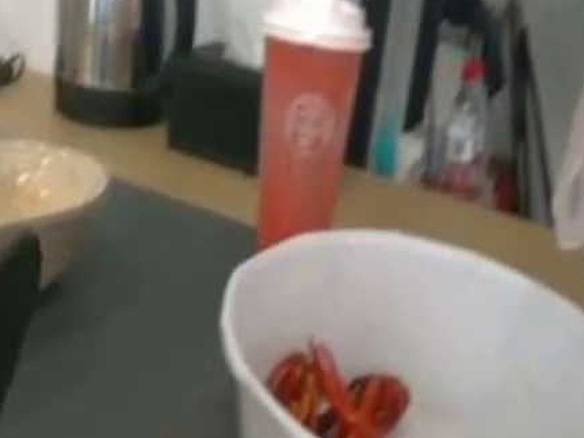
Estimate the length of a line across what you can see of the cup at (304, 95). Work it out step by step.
Real span ≈ 7.2 cm
Edges: (261, 94), (353, 98)
Apparent span = √((353 − 261)² + (98 − 94)²) = 92 px
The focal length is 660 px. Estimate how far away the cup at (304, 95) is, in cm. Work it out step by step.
Distance = focal length × real span ÷ apparent span = 660 × 7.2 ÷ 92 = 51.7 cm
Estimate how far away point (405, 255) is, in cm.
45.6
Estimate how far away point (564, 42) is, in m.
2.645
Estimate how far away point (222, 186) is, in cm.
78.9
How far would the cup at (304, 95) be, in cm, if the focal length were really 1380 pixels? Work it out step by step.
Distance = focal length × real span ÷ apparent span = 1380 × 7.2 ÷ 92 = 108.0 cm
